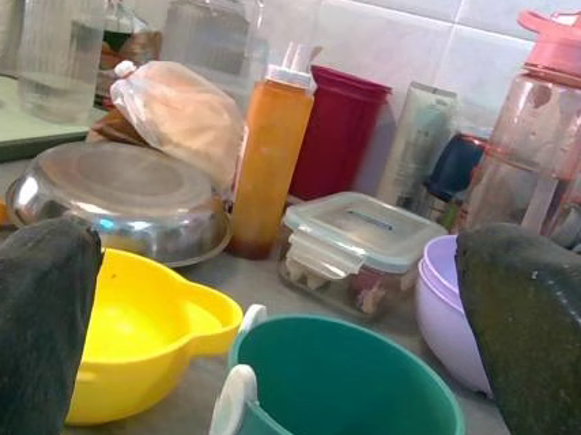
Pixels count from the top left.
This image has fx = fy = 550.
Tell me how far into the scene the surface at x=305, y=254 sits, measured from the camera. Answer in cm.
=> 41.7 centimetres.
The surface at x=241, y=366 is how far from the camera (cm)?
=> 16.4 centimetres.
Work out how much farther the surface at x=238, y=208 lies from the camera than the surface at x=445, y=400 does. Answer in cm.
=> 27.2 centimetres.
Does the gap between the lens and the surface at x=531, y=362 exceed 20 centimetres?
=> No.
